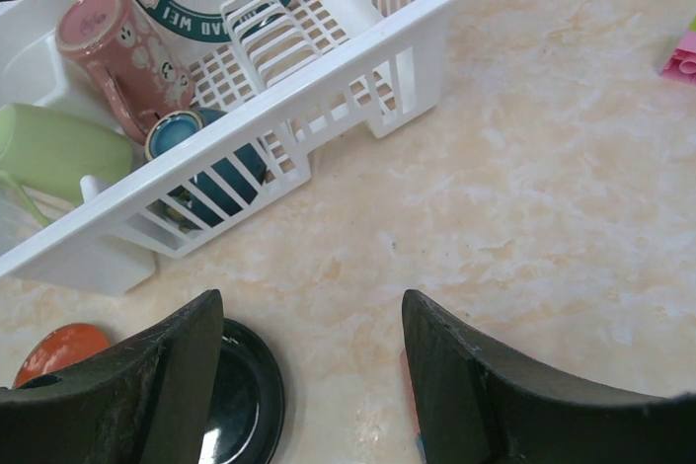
<question>Direction in the image for moving the black plate at pixel (244,426) to the mug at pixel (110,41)? Answer up or down.</question>
<answer>up</answer>
<question>Toward which side of the frame must the dish rack at pixel (328,64) be moved to get to the mug? Say left or right.</question>
<answer>left</answer>
<question>Within the camera frame, is the dish rack at pixel (328,64) situated up or down from the black plate at pixel (244,426)?</question>
<answer>up</answer>
<question>The black plate at pixel (244,426) is where the mug has to end up. Which way does it move, left or right?</question>
<answer>right</answer>
<question>i'm wondering: would 5.6 inches forward take the fingertips past the dish rack at pixel (328,64)? (Y/N)</question>
<answer>N.</answer>
